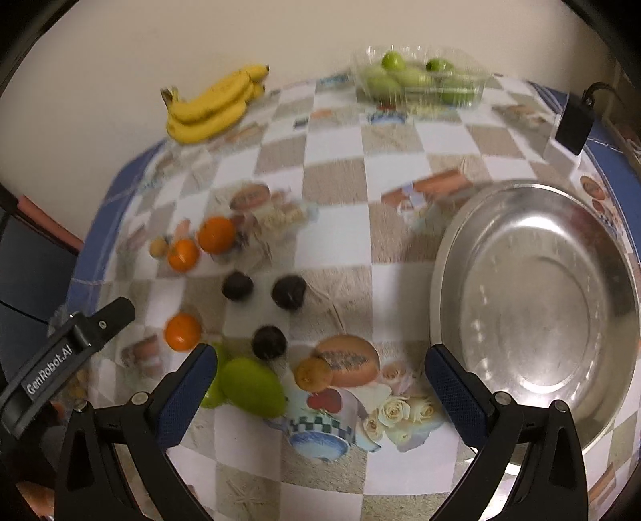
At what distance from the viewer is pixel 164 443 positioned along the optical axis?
0.053 meters

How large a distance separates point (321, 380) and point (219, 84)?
0.481 metres

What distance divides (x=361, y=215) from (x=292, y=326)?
11.3cm

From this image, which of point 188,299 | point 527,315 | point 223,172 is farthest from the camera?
point 223,172

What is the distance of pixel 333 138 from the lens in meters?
0.259

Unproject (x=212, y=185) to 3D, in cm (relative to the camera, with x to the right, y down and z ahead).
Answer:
(-14.3, -12.1, 29.3)

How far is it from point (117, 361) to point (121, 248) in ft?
0.650

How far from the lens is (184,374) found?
76mm

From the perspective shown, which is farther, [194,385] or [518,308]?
[518,308]

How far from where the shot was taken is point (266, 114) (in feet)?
1.097

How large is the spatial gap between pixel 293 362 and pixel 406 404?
91 mm

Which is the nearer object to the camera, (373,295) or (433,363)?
(433,363)

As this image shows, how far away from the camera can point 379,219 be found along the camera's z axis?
0.674ft

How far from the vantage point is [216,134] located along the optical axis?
1.155ft

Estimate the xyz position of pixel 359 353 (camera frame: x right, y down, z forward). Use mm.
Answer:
(29, 56, 172)

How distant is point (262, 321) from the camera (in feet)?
0.667

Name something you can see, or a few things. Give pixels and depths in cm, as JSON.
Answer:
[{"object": "steel bowl", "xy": [473, 249], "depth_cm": 16.4}, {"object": "checked worktop", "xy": [341, 176], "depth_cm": 23.4}]

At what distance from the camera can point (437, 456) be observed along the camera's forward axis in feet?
0.411
